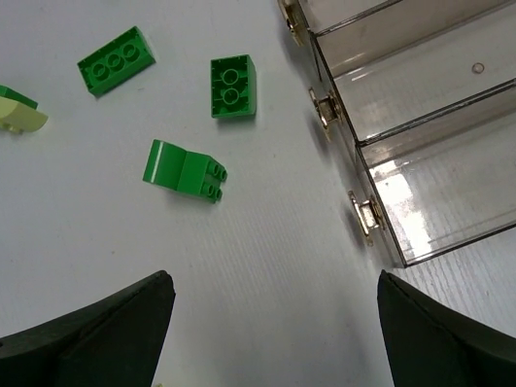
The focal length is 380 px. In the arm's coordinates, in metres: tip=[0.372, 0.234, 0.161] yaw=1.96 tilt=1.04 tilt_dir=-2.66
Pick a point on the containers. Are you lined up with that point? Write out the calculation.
Containers: pixel (465, 117)
Spot straight below the gripper: (312, 287)
Offset right in the picture ≈ 0.106 m
Offset up in the picture ≈ 0.110 m
Picture right, in the arm's axes = (cos(yaw), sin(yaw)) = (cos(1.96), sin(1.96)) = (-0.379, 0.925)
Picture up, in the arm's axes = (-sin(yaw), cos(yaw)) = (-0.925, -0.379)
Move = offset right × picture right + offset up × picture up = 0.106 × (-0.379, 0.925) + 0.110 × (-0.925, -0.379) = (-0.142, 0.056) m
New position = tip + move = (0.372, 0.234) + (-0.142, 0.056) = (0.230, 0.290) m
Distance to move = √((-0.142)² + 0.056²) = 0.153 m
Lined up (within 0.02 m)? 0.153 ≥ 0.02, so no
